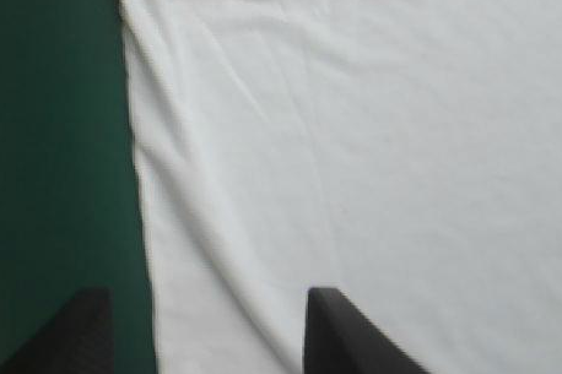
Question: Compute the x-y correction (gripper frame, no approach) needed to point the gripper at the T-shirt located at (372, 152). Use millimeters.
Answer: 103 millimeters right / 51 millimeters down

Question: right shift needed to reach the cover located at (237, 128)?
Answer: yes

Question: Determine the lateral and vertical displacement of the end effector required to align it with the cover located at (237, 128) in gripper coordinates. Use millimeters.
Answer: 19 millimeters right / 33 millimeters down

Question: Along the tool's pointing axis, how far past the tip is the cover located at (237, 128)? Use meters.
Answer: around 0.250 meters

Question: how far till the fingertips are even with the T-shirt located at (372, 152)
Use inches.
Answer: around 10.0 inches

